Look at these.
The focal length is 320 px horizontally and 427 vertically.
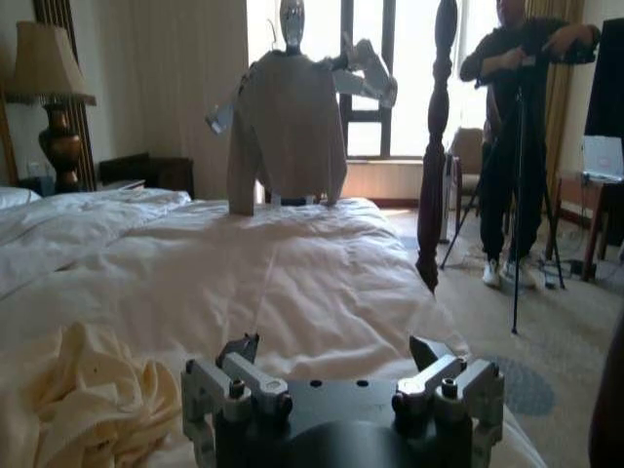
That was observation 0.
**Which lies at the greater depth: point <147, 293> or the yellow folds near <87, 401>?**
Point <147, 293>.

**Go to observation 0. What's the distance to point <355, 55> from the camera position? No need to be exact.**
1.5 meters.

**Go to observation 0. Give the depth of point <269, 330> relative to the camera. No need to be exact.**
0.6 meters.

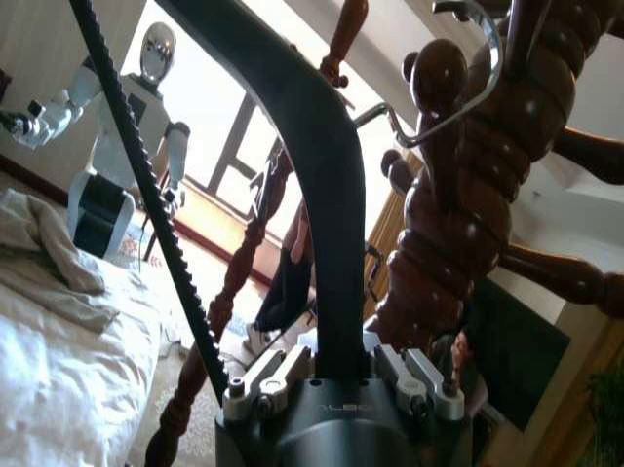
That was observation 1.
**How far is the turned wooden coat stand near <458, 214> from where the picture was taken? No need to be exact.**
0.3 meters.

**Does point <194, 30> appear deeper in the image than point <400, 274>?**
No.

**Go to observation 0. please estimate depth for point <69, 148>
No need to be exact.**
2.0 meters.

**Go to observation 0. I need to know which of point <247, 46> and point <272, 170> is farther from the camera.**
Point <247, 46>.

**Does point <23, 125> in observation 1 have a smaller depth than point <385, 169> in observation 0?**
Yes.

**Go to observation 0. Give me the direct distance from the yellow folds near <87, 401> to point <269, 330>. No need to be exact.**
0.3 meters.

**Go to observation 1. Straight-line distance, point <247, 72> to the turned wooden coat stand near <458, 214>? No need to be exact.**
0.2 meters.

